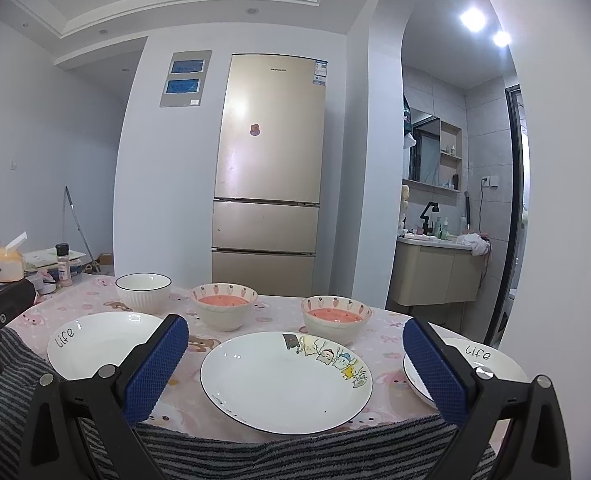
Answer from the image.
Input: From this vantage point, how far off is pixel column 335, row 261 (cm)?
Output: 177
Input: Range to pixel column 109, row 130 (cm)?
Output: 264
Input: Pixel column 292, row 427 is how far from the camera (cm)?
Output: 20
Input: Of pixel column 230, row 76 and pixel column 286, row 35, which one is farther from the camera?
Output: pixel column 286, row 35
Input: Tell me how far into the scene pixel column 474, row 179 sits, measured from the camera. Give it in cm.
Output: 178
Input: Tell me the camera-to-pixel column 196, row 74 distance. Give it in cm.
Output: 151
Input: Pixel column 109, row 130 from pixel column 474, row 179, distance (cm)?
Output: 439
